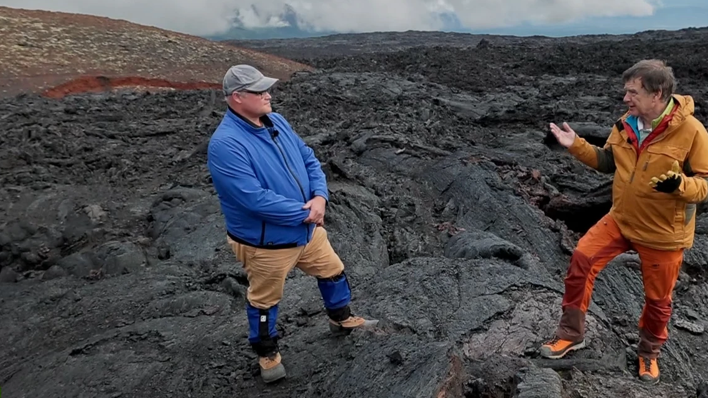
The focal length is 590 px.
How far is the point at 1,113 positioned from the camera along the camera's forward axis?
49.0 ft

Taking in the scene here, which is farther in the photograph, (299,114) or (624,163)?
(299,114)

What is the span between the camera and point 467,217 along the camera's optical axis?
25.3ft

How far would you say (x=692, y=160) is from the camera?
3445 millimetres

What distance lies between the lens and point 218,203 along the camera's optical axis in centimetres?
853

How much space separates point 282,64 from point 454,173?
19.7 meters

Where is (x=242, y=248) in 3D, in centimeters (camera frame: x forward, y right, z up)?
(409, -73, -33)

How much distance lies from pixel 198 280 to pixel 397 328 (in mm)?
2544

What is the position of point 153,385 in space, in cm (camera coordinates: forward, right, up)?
(450, -142, -133)

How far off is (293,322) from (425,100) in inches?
466

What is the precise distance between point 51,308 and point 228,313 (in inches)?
69.7

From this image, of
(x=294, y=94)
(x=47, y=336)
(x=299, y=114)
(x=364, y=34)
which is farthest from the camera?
(x=364, y=34)

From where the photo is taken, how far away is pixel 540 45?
3303 cm

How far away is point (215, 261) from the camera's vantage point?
22.1 feet

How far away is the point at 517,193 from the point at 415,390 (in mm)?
5044

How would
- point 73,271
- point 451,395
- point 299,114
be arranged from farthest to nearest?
point 299,114, point 73,271, point 451,395

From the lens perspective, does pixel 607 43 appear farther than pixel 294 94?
Yes

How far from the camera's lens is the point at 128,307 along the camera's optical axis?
5.89 m

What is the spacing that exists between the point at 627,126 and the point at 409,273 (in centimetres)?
250

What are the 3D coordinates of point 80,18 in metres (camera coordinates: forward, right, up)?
(27.30, -11.82, 7.94)

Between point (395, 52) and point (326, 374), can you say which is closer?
point (326, 374)

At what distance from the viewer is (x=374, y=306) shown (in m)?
5.03

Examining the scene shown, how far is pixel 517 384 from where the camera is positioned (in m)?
3.18
